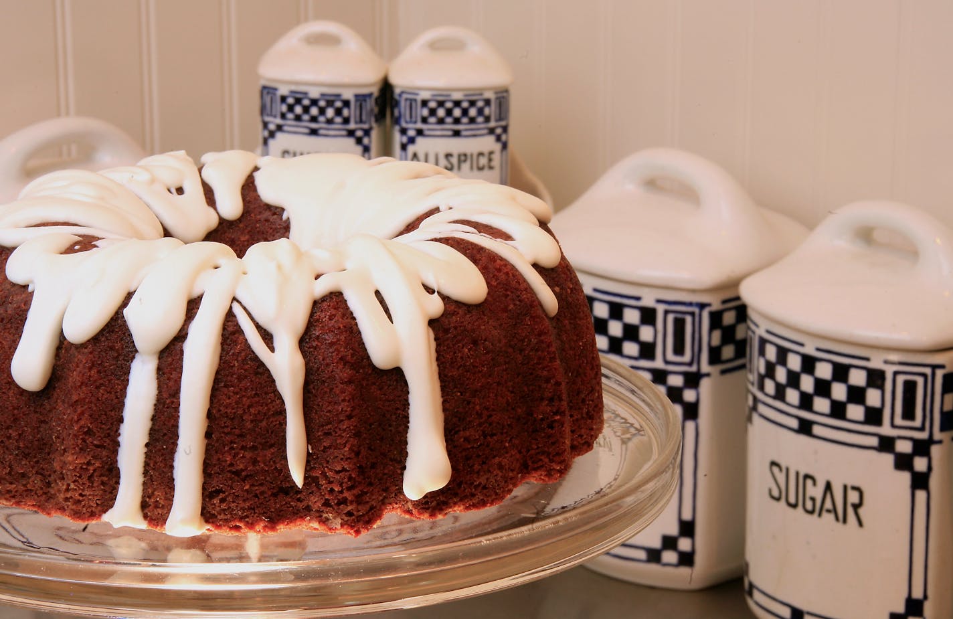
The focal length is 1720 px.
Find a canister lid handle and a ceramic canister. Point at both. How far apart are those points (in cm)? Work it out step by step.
Canister lid handle: pixel (699, 180), depth ≈ 81.3 cm
Ceramic canister: pixel (678, 339), depth ≈ 79.7 cm
Offset in the image plane ≈ 7.6 cm
Depth offset = 81.3 - 79.7 = 1.6 cm
Total distance = √(offset in the image plane² + depth offset²) = √(7.6² + 1.6²) = 7.8 cm
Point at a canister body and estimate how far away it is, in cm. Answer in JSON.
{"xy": [707, 414], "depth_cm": 80.7}
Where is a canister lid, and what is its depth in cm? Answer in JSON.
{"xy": [672, 225], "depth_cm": 81.4}
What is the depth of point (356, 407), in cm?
57.3
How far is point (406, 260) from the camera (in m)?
0.59
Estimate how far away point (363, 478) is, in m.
0.58
